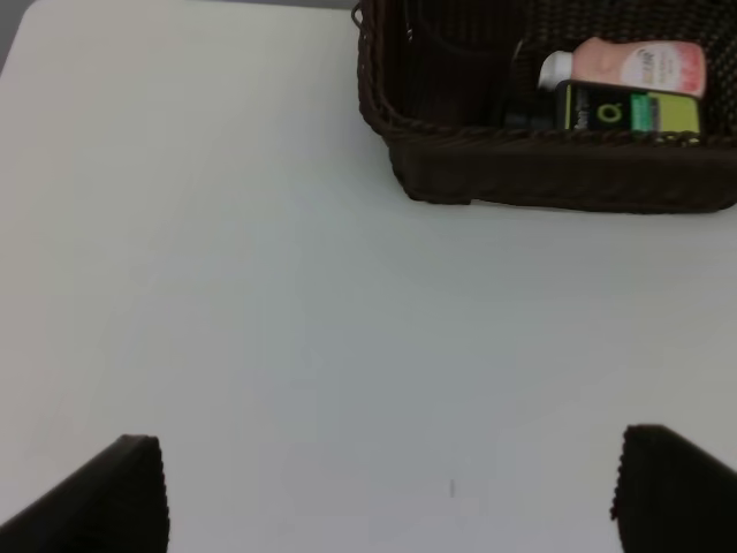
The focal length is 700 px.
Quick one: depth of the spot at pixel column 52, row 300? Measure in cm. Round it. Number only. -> 45
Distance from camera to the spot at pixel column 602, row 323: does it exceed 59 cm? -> no
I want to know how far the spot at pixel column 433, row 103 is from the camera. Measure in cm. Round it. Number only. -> 49
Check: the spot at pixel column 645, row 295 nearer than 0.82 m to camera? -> yes
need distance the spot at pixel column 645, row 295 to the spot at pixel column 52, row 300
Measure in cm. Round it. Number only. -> 38
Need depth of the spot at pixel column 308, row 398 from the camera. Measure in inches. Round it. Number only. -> 17
